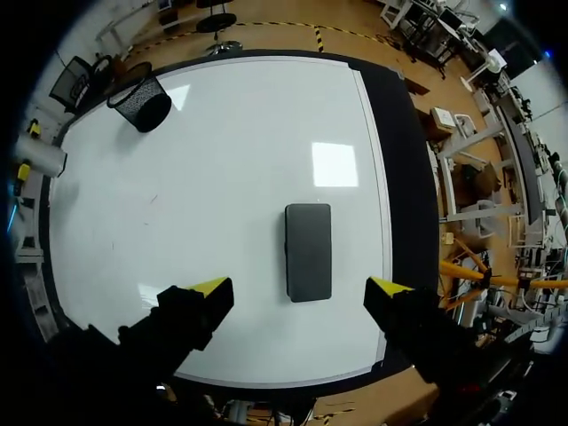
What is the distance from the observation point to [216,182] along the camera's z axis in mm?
229

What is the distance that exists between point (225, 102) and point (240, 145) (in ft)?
0.29

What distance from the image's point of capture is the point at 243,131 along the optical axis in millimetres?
240

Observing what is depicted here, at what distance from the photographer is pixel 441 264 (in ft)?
3.36

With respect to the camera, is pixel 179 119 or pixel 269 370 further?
pixel 179 119

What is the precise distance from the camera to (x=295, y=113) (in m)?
0.25

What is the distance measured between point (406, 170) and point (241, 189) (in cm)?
25.9

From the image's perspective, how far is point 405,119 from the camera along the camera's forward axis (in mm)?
280

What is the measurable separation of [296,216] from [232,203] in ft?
0.30

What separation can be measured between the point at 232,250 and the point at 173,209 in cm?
10.4

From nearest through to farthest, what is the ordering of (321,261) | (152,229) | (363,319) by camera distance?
(321,261) < (152,229) < (363,319)

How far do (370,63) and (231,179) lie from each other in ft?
1.28

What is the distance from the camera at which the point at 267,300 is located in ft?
0.72

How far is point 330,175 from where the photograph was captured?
0.25 m

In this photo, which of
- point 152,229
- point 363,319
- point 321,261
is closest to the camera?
point 321,261

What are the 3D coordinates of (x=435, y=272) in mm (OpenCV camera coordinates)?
(254, 107, 257)

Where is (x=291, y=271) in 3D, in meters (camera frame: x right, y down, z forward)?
(-0.004, 0.060, 0.188)

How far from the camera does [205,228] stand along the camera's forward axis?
22.1 cm

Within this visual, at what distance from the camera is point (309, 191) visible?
241 mm

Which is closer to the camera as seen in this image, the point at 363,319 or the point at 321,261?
the point at 321,261

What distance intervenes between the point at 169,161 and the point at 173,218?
3.38 inches

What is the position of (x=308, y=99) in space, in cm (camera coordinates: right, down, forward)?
(2.1, -18.0, 25.7)
